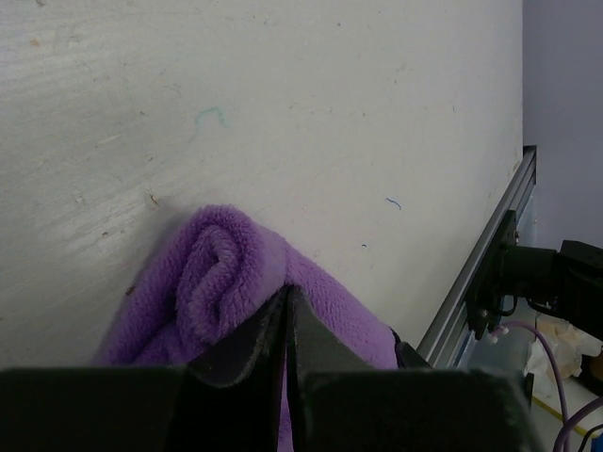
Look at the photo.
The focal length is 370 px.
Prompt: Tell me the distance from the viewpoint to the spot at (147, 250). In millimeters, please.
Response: 118

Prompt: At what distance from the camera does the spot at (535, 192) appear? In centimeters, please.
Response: 67

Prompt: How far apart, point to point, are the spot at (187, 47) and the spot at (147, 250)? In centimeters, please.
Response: 7

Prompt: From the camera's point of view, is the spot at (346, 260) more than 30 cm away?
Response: no

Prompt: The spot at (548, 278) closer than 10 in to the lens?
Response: no

